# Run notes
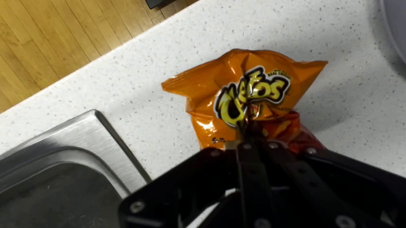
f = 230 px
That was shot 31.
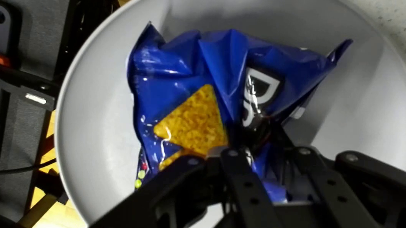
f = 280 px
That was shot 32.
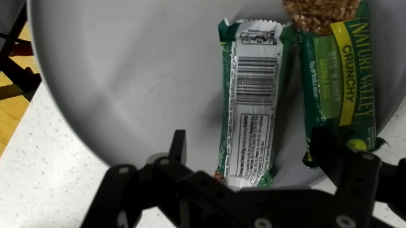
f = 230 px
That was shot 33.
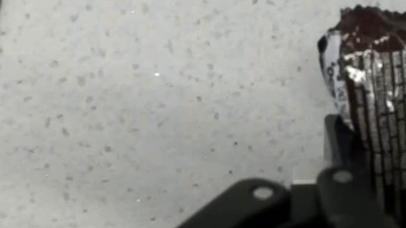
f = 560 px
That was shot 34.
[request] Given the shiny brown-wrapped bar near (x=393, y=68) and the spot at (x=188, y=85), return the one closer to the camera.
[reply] the shiny brown-wrapped bar near (x=393, y=68)
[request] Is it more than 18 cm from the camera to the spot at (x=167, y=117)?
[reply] Yes.
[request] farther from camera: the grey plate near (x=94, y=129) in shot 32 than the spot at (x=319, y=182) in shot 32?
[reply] Yes.
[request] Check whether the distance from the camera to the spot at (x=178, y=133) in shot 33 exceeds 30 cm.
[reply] No.
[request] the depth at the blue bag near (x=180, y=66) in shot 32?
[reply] 15.7 cm, roughly.
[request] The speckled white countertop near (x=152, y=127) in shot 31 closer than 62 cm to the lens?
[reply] Yes.
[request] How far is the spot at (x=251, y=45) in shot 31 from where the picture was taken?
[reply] Its depth is about 23.6 cm.
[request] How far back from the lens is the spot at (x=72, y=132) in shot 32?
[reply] That's 21.4 cm.
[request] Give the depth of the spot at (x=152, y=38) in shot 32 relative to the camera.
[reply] Depth: 16.2 cm.
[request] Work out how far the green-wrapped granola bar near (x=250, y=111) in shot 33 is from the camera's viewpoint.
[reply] That's 15.6 cm.
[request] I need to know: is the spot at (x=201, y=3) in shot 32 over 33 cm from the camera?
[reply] No.
